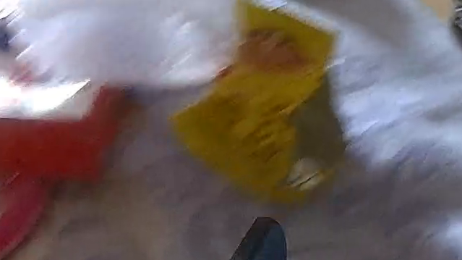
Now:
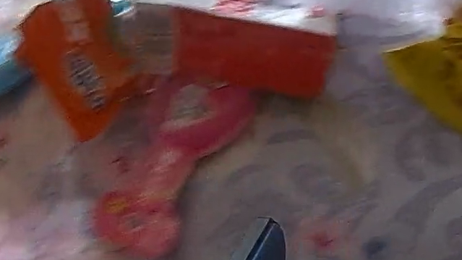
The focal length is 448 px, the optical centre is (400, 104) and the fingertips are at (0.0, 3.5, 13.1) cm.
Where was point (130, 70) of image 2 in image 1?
out of view
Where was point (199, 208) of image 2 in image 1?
out of view
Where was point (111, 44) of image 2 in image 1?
out of view
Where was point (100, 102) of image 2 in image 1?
out of view
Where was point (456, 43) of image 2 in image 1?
[225, 103]
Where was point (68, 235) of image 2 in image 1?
out of view
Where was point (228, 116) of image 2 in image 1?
[18, 212]
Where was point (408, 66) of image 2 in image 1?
[198, 129]
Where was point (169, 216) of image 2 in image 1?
out of view
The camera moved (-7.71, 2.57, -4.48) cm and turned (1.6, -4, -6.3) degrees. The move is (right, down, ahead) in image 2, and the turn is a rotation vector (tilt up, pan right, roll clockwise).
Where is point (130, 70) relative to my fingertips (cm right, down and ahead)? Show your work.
Match in image 1: out of view, so can't triangulate
Depth ~ 16.6 cm
Right of the camera ~ -11.5 cm
Down from the camera ~ -1.5 cm
From the fingertips = (right, down, depth) - fingertips = (-11.5, -1.5, 16.6) - (0.0, 3.5, 13.1) = (-11.5, -5.0, 3.5) cm
Is that point where the fingertips would close? no
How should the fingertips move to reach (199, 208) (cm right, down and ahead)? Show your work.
Match in image 1: out of view, so can't triangulate
Depth ~ 16.3 cm
Right of the camera ~ -8.0 cm
Down from the camera ~ 4.2 cm
From the fingertips = (right, down, depth) - fingertips = (-8.0, 4.2, 16.3) - (0.0, 3.5, 13.1) = (-8.0, 0.7, 3.2) cm
Is that point where the fingertips would close? no
